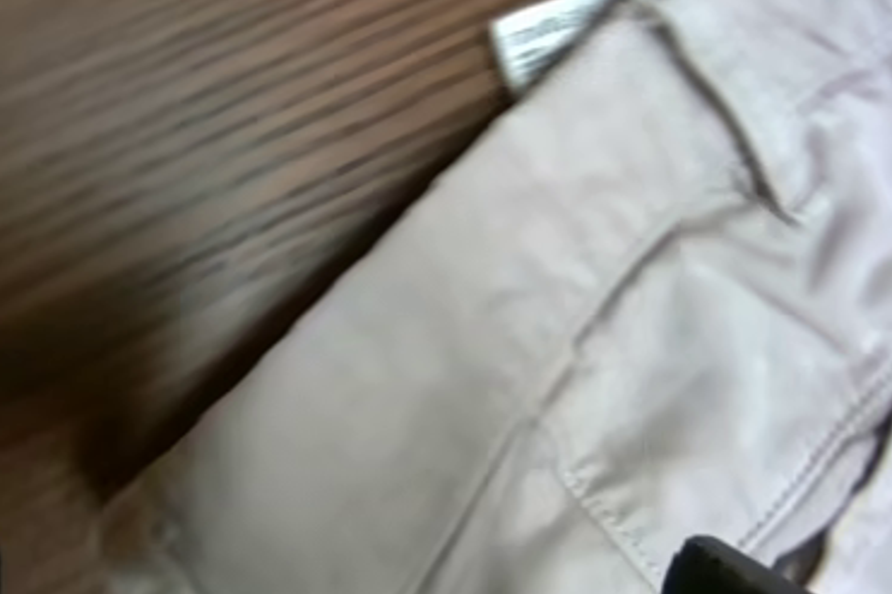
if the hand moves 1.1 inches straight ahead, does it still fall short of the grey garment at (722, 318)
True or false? True
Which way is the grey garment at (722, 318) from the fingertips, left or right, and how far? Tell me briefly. It's 3.0 inches right.
